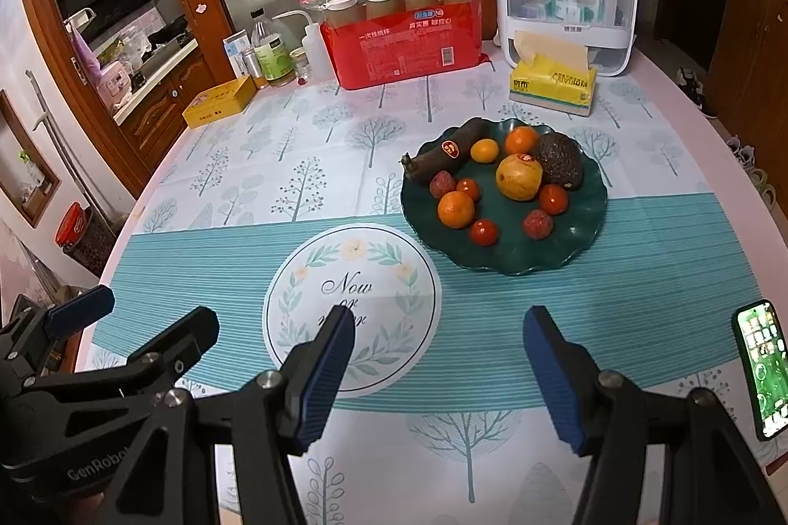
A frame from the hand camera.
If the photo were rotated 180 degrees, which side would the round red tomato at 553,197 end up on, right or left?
left
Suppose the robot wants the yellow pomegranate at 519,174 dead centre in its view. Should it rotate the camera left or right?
right
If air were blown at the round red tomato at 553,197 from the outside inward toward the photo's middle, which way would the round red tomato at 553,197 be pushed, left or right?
left
